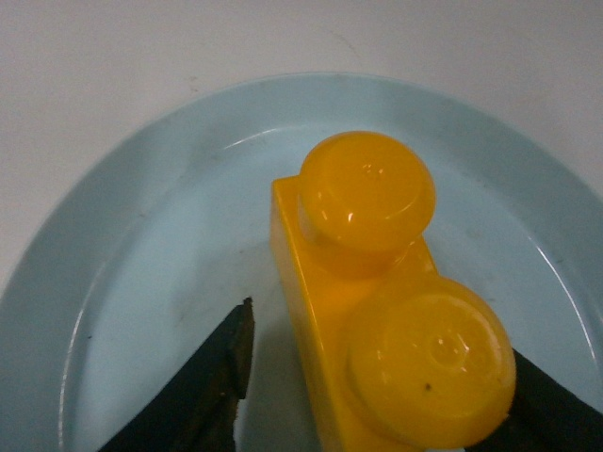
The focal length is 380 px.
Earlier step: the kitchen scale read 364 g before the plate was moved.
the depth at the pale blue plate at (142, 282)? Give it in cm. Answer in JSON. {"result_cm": 11.2}
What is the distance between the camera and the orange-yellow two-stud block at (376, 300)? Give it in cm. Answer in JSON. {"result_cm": 7.0}
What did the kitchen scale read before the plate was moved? 364 g
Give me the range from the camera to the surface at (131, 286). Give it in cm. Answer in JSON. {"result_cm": 11.1}
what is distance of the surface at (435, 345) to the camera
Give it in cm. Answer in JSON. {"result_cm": 6.2}
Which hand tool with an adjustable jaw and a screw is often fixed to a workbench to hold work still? A vise
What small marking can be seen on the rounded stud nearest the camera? A small dark speck
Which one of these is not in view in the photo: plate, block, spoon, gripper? Spoon
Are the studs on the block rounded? Yes, they are rounded
